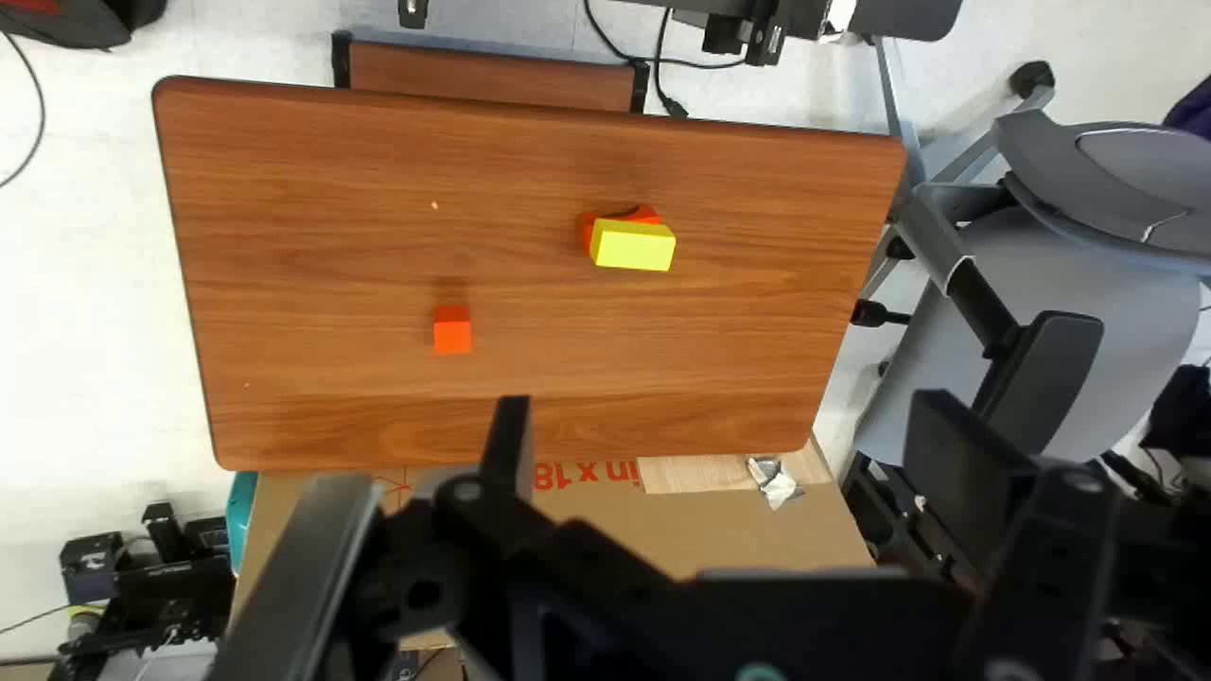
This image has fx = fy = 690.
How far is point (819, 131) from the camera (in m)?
0.586
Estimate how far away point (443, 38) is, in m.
1.142
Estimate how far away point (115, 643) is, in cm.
144.3
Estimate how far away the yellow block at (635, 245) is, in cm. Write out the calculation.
Real size: about 6.6 cm
Endpoints: (591, 241), (674, 249)
Size in the image = sqrt((674 - 591)^2 + (249 - 241)^2) = 83 px
Distance from the camera = focal length * real size / size in the image = 690 * 6.6 / 83 = 54.9 cm
